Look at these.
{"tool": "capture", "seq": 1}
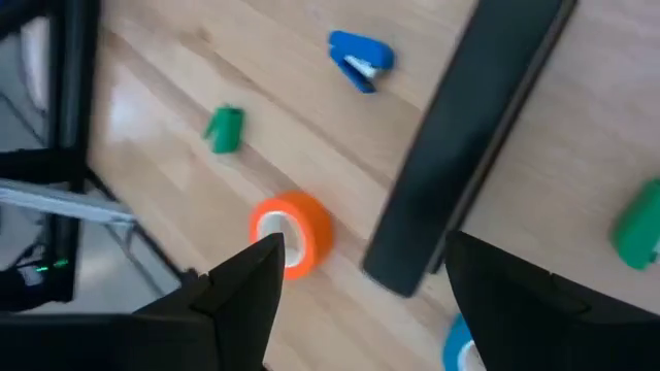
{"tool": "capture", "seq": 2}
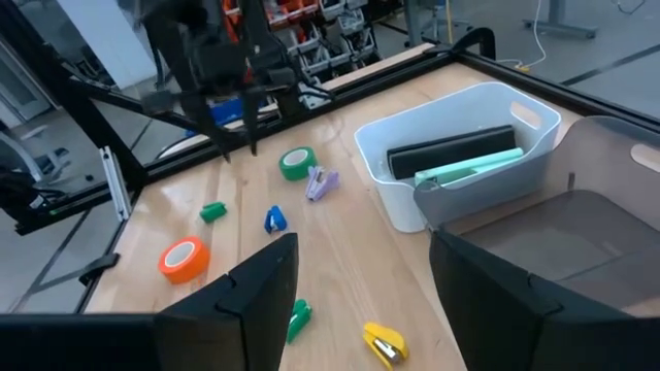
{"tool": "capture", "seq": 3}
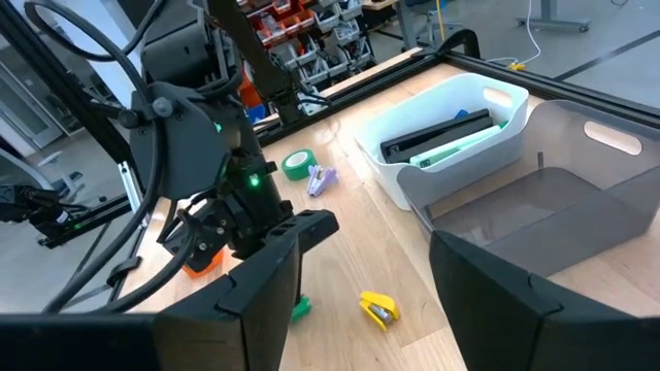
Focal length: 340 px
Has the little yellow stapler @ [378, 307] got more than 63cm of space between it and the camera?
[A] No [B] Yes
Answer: A
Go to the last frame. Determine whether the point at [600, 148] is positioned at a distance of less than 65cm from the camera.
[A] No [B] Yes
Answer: B
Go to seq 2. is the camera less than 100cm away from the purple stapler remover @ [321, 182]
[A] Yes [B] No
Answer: A
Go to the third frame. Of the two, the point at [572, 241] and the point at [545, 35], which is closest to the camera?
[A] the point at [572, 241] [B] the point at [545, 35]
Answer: A
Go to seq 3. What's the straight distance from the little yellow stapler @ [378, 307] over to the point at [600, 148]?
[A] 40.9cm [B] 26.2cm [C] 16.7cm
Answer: B
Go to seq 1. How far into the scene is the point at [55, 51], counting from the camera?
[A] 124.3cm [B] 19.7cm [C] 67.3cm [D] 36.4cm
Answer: D
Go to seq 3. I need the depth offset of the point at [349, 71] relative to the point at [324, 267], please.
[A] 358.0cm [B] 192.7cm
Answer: B
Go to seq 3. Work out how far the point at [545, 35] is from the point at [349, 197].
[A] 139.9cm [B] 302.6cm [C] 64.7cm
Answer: B
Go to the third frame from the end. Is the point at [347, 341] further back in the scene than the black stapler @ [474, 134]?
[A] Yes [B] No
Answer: A
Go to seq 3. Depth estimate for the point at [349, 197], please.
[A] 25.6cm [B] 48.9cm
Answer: B
